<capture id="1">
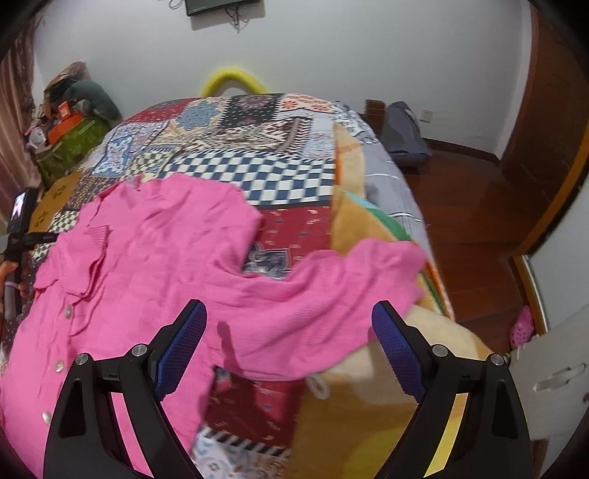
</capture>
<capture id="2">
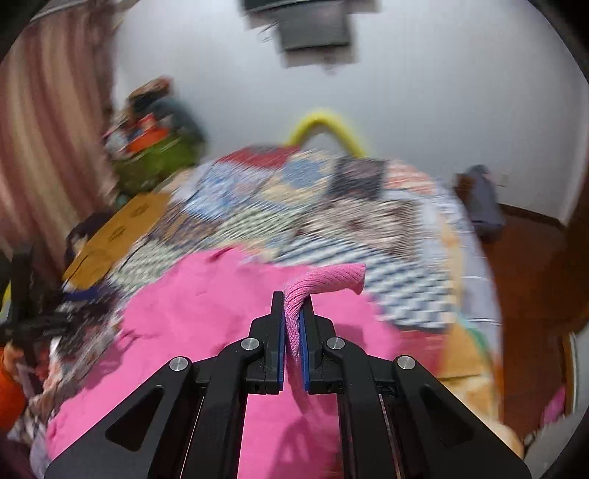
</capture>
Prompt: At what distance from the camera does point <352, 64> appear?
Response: About 914 mm from the camera.

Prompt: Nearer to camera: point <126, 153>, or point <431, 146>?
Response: Point <431, 146> is nearer.

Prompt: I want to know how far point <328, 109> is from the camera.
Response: It's roughly 1154 mm from the lens.

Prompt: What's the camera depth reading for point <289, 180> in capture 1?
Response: Depth: 239 mm.

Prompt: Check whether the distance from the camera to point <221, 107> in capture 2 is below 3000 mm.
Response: yes

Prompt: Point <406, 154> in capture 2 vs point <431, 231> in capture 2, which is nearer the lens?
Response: The closer one is point <431, 231> in capture 2.

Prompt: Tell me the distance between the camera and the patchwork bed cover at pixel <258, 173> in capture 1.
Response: Depth: 253 mm.

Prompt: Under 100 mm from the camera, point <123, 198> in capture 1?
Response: no

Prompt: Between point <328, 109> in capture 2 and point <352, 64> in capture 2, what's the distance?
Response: Roughly 323 mm in a straight line.

